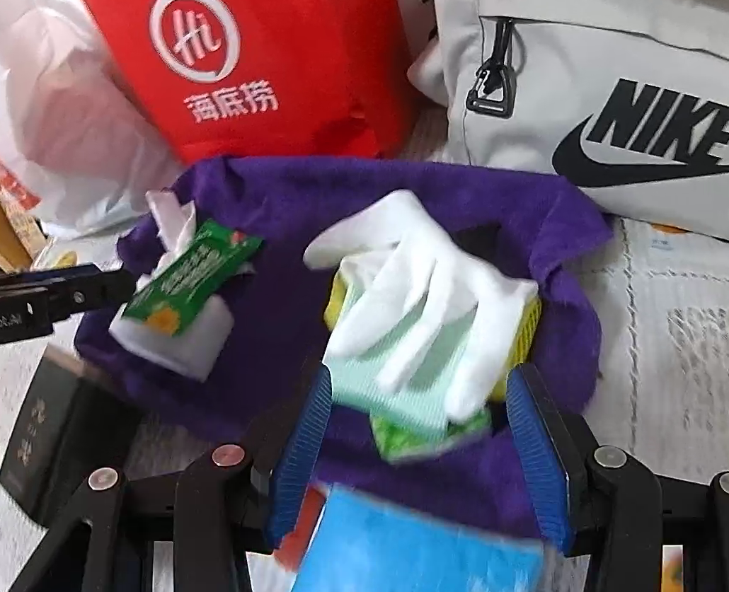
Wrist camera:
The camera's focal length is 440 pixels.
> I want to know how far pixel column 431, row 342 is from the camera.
18.9 cm, roughly.
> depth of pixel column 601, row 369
Maybe 20.9 cm.
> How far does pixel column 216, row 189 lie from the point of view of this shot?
Around 36.3 cm.
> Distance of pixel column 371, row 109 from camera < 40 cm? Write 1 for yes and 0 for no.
1
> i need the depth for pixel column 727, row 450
It's 15.7 cm away.
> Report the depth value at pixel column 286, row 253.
Looks like 32.3 cm.
